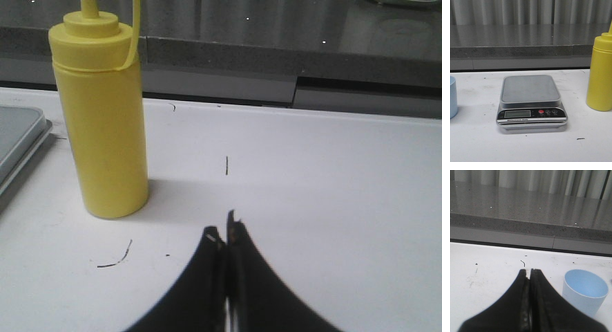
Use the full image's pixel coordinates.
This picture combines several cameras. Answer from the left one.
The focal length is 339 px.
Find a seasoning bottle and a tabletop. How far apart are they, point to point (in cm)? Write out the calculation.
Seasoning bottle: at (103, 116), depth ≈ 25.6 cm
Tabletop: at (113, 257), depth ≈ 28.2 cm
Offset in the image plane ≈ 11.2 cm
Depth offset = 28.2 - 25.6 = 2.6 cm
Total distance = √(offset in the image plane² + depth offset²) = √(11.2² + 2.6²) = 11.5 cm
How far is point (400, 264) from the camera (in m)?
0.298
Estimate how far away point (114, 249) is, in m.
0.289
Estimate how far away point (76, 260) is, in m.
0.277
